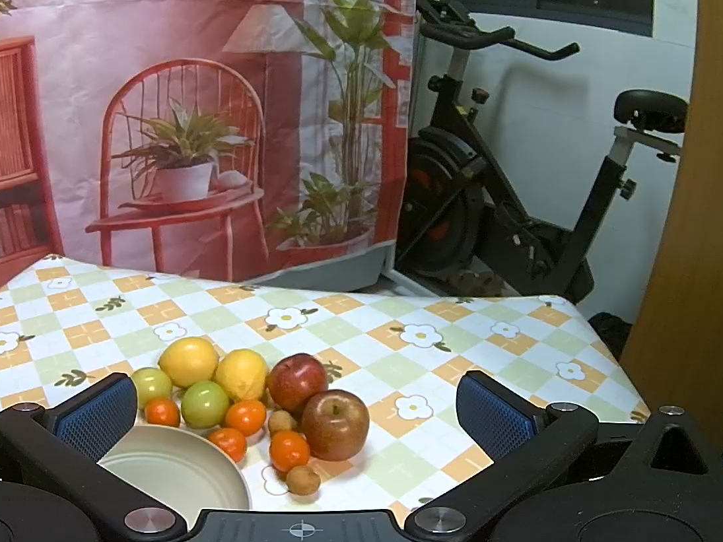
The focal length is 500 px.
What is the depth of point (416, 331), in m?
0.63
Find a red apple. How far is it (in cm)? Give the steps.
Location: (335, 422)
Edges: (301, 418), (367, 432)
Size in pixels = sqrt((367 - 301)^2 + (432 - 418)^2) = 67 px
Actual size: about 6.0 cm
Depth = focal length * actual size / size in pixels = 500 * 6.0 / 67 = 44.8 cm
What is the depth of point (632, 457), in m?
0.06
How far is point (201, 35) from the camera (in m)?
1.01
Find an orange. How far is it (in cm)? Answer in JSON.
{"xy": [287, 449], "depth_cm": 41.0}
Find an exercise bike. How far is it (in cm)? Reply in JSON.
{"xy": [463, 211], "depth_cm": 145.6}
